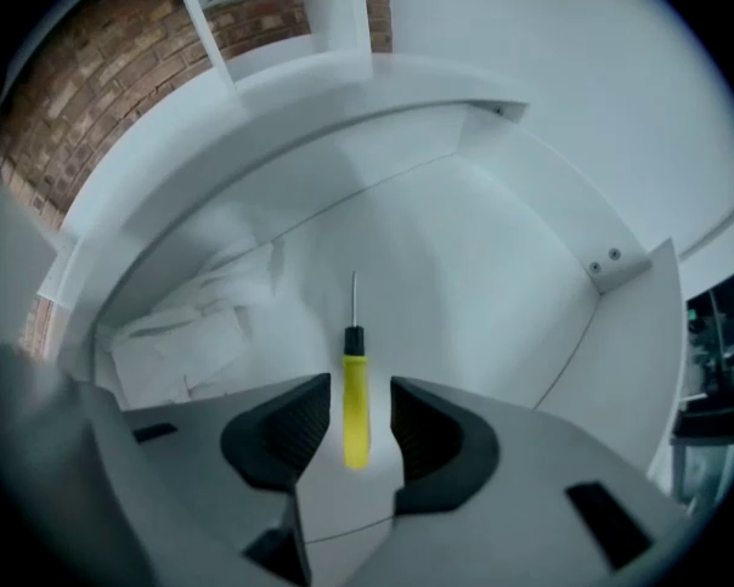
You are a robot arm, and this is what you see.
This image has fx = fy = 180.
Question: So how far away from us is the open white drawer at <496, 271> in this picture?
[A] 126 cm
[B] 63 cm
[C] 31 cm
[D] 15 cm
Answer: D

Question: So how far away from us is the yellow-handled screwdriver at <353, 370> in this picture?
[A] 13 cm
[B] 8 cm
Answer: A

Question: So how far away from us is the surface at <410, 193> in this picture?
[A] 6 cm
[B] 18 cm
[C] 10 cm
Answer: B

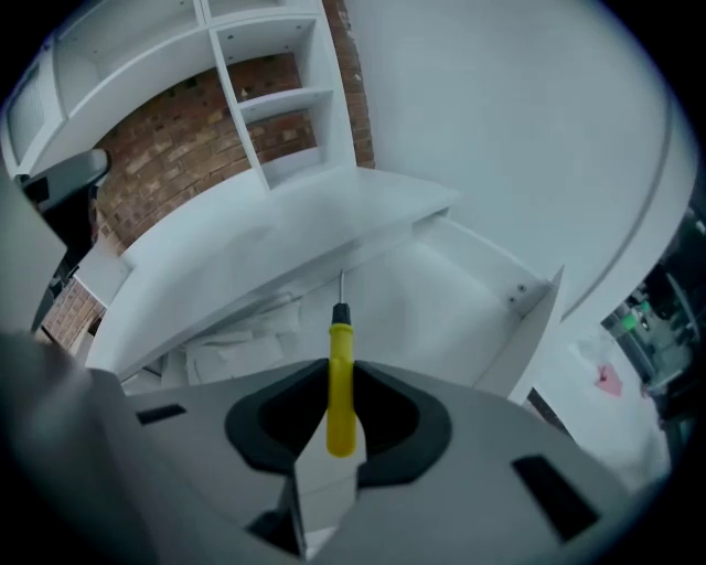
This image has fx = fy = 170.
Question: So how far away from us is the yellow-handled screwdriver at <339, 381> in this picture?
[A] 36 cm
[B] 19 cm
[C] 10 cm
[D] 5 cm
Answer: C

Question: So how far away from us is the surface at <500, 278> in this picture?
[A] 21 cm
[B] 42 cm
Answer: A

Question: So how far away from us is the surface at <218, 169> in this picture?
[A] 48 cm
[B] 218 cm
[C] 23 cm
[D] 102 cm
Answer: A

